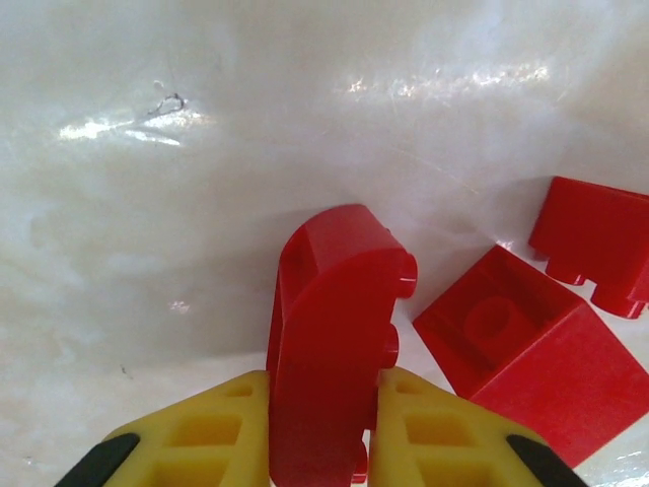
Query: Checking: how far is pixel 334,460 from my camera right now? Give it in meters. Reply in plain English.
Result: 0.084 metres from the camera.
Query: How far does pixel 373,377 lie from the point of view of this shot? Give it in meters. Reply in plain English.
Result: I'd say 0.077 metres.
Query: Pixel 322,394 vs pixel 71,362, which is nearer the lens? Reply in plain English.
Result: Pixel 322,394 sits closer.
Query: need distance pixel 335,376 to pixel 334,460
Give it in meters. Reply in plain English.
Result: Just about 0.023 metres.
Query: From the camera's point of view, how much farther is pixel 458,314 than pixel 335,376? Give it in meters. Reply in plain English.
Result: Around 0.021 metres deeper.
